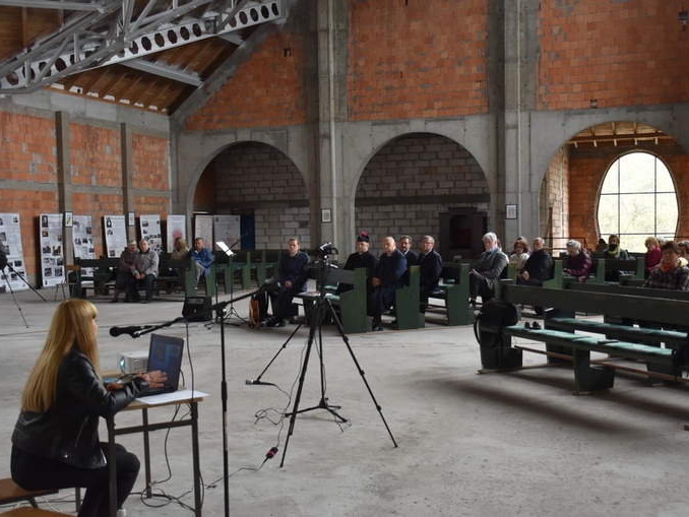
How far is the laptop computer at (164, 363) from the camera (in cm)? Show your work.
Opposite edges: (168, 335), (158, 394)
True span across the view ≈ 29.1 cm
Span in pixels = √((168 − 158)² + (394 − 335)²) = 60 px
Focal length ≈ 770 px
Depth = focal length × true span ÷ span in pixels = 770 × 29.1 ÷ 60 = 373.4 cm
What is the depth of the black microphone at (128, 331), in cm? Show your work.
Opposite edges: (109, 329), (150, 329)
True span across the view ≈ 18.6 cm
Span in pixels = 150 − 109 = 41 px
Depth = focal length × true span ÷ span in pixels = 770 × 18.6 ÷ 41 = 349.3 cm
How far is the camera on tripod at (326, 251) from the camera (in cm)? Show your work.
Opposite edges: (315, 256), (336, 248)
True span across the view ≈ 17.0 cm
Span in pixels = √((336 − 315)² + (256 − 248)²) = 22 px
Depth = focal length × true span ÷ span in pixels = 770 × 17.0 ÷ 22 = 595.0 cm
